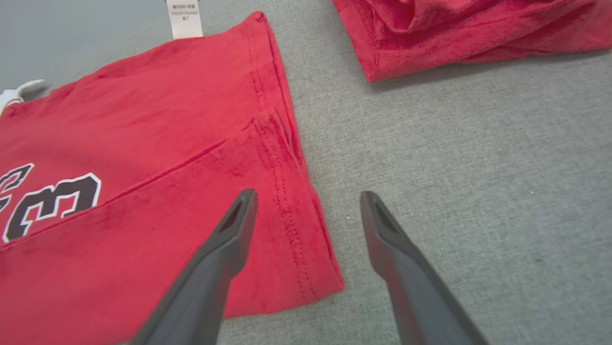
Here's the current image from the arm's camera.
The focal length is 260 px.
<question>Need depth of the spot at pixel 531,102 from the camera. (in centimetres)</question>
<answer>about 14.6 cm</answer>
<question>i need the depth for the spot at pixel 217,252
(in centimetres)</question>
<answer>about 7.4 cm</answer>
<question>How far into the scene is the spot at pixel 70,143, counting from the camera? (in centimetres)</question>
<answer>about 19.5 cm</answer>
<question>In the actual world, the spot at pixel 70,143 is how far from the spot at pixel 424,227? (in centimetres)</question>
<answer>about 25.7 cm</answer>
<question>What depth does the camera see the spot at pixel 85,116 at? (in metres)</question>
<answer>about 0.213 m</answer>
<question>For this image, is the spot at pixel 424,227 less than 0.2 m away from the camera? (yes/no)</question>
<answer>yes</answer>
